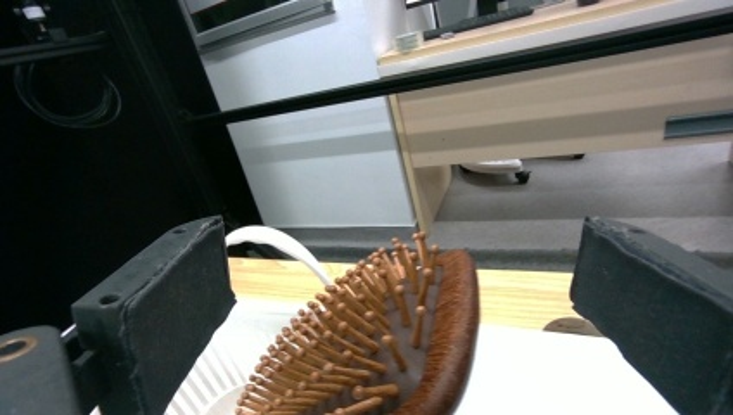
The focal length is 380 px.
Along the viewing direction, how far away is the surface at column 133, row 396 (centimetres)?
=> 6.3 cm
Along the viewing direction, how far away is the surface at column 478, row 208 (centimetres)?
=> 166.9 cm
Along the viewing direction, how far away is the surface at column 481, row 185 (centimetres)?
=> 183.5 cm
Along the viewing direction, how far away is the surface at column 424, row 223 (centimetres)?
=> 155.8 cm
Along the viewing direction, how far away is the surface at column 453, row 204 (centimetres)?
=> 174.3 cm
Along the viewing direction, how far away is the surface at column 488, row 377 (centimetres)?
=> 26.3 cm
